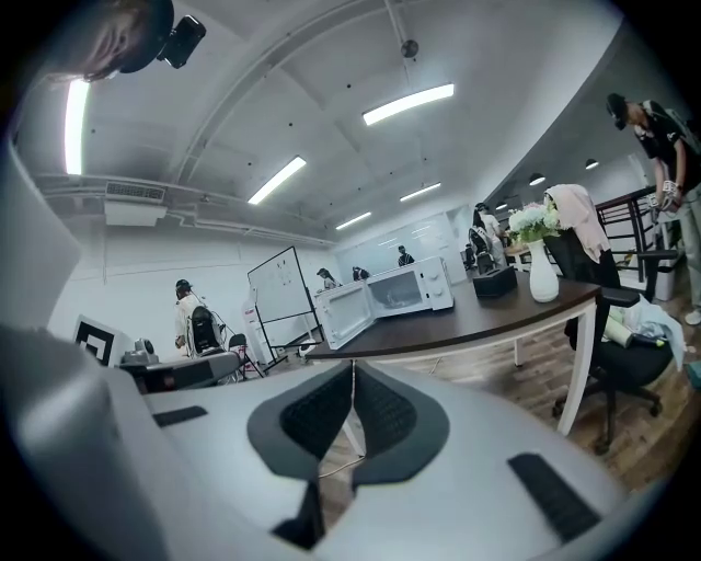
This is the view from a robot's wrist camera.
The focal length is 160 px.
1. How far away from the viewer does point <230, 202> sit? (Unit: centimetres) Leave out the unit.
298.4
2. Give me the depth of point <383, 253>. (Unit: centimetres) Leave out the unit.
546.9
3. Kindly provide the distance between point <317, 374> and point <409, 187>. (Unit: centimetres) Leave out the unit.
609.1
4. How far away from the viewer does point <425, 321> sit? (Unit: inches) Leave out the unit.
26.7
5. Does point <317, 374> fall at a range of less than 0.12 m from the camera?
Yes.
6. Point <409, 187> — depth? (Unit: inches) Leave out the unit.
195.3
